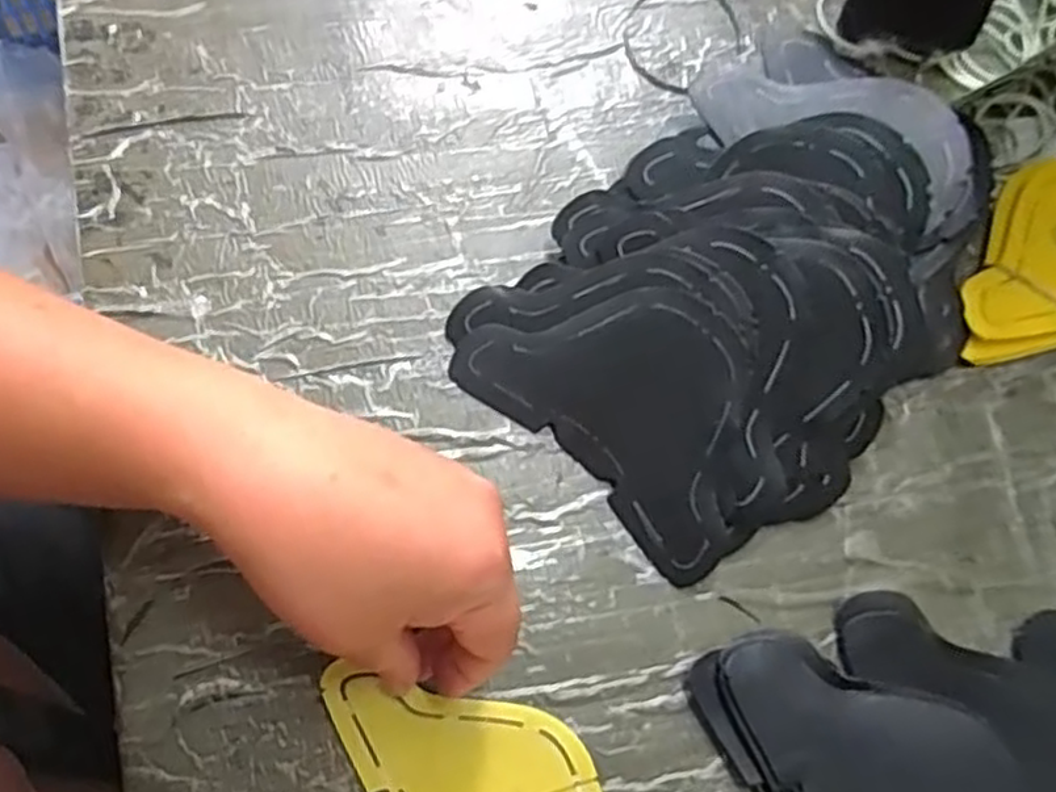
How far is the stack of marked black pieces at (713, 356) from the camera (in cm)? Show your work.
Endpoints: (573, 462), (956, 114)
Physical span ≈ 21.6 cm
Span in the image = √((956 - 573)² + (462 - 114)²) = 517 px
Focal length ≈ 870 px
Depth = focal length × physical span / span in the image = 870 × 21.6 / 517 = 36.3 cm
